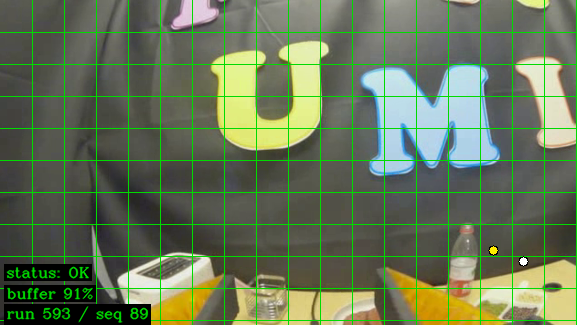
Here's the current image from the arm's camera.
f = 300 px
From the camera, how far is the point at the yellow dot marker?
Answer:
620 millimetres
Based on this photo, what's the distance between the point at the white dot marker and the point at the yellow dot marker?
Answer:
122 millimetres
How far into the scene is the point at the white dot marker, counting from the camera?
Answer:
579 millimetres
